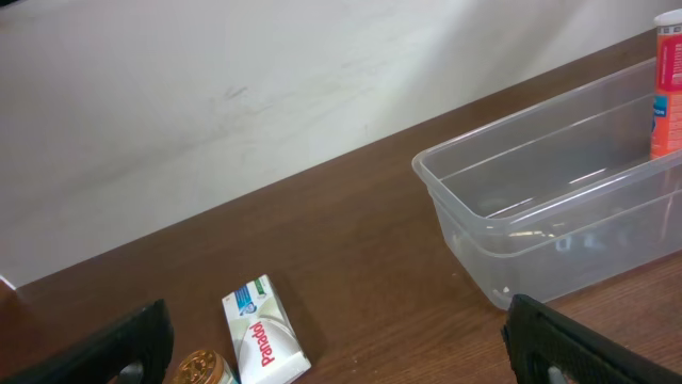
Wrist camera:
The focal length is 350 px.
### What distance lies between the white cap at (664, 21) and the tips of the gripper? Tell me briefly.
approx 385 mm

